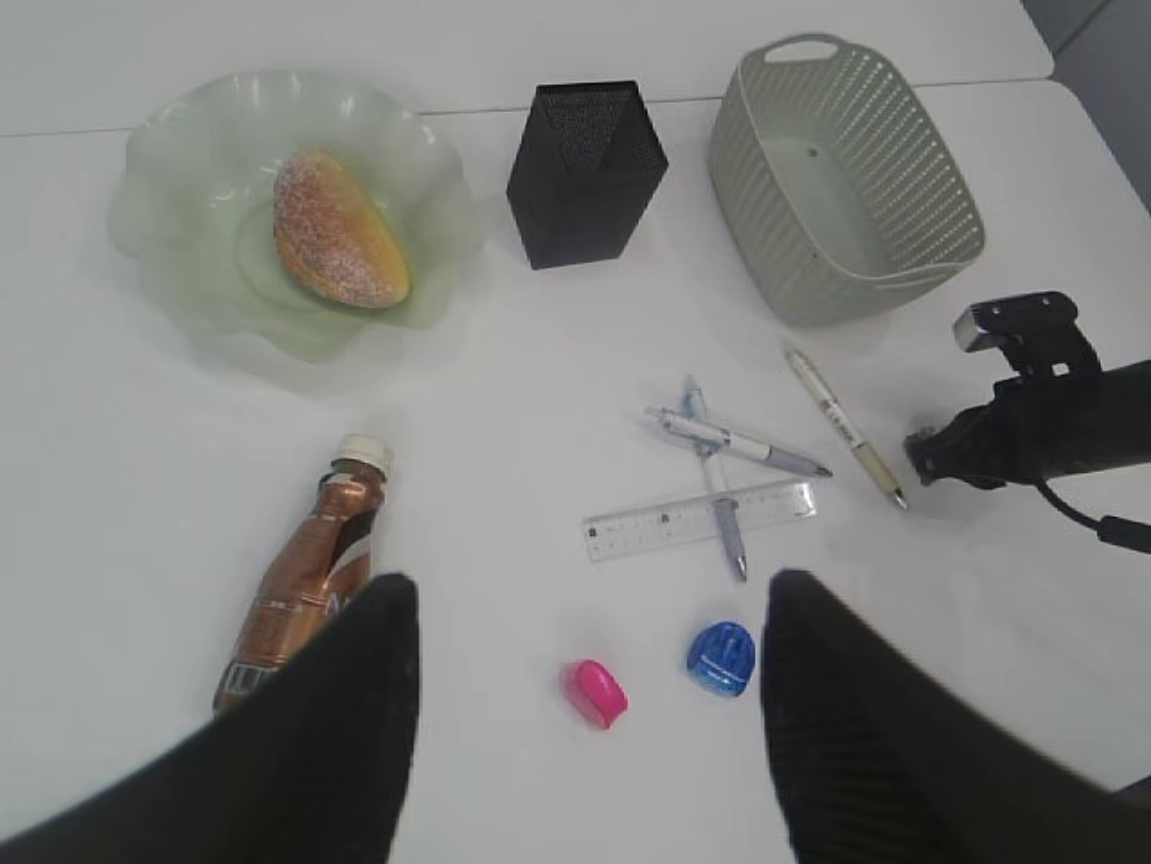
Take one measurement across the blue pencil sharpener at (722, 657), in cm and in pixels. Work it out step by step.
True size ≈ 4.3 cm
Edges: (708, 687), (739, 625)
Apparent size = √((739 - 708)² + (687 - 625)²) = 69 px
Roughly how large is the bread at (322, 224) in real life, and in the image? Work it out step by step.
True size ≈ 10.4 cm
Edges: (285, 166), (375, 307)
Apparent size = √((375 - 285)² + (307 - 166)²) = 167 px
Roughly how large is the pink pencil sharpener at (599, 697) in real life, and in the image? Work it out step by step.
True size ≈ 3.7 cm
Edges: (569, 666), (617, 715)
Apparent size = √((617 - 569)² + (715 - 666)²) = 69 px
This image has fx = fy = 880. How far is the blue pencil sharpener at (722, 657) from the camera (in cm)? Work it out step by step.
Depth = focal length · true size / apparent size = 880 · 4.3 / 69 = 54.8 cm
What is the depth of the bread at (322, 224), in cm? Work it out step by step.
Depth = focal length · true size / apparent size = 880 · 10.4 / 167 = 54.8 cm
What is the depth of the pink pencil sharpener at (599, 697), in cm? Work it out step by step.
Depth = focal length · true size / apparent size = 880 · 3.7 / 69 = 47.2 cm
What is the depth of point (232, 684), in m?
0.436
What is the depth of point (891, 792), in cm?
7.6
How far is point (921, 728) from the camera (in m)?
0.080
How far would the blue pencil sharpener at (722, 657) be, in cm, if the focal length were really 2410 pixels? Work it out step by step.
Depth = focal length · true size / apparent size = 2410 · 4.3 / 69 = 150.2 cm
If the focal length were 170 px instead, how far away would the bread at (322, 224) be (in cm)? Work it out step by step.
Depth = focal length · true size / apparent size = 170 · 10.4 / 167 = 10.6 cm
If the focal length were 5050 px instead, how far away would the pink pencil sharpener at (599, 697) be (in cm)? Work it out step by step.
Depth = focal length · true size / apparent size = 5050 · 3.7 / 69 = 270.8 cm
